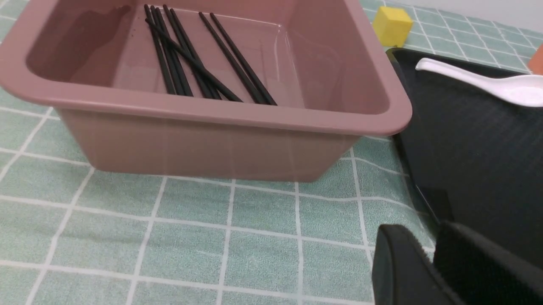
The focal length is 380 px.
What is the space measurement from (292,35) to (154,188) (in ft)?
0.806

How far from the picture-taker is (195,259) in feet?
0.738

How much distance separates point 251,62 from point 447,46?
0.953 ft

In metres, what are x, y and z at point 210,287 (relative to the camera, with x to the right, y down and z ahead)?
(-0.035, 0.073, 0.215)

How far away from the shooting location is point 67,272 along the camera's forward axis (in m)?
0.203

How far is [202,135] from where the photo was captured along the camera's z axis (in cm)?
22.0

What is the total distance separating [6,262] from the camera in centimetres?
19.9

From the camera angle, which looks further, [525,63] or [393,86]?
[525,63]

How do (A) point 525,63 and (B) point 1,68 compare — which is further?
(A) point 525,63

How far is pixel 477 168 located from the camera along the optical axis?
1.116ft

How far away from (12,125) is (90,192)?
0.080 m

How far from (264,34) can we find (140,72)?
15.1 cm

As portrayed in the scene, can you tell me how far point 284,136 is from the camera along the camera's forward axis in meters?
0.225

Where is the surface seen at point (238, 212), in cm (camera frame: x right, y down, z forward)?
(-2.3, 3.6, 25.4)

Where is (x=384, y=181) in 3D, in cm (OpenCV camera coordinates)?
(8.9, 1.9, 30.7)

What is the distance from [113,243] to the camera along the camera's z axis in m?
0.220

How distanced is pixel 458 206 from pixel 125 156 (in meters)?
0.246

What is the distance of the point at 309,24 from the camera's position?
0.377 m

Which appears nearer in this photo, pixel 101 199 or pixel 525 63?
pixel 101 199

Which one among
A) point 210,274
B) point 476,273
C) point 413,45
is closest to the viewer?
point 476,273

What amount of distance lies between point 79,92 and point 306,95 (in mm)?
213

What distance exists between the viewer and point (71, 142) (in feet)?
0.864

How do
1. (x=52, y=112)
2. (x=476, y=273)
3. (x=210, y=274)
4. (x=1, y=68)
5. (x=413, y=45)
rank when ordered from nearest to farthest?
(x=476, y=273) < (x=1, y=68) < (x=210, y=274) < (x=52, y=112) < (x=413, y=45)
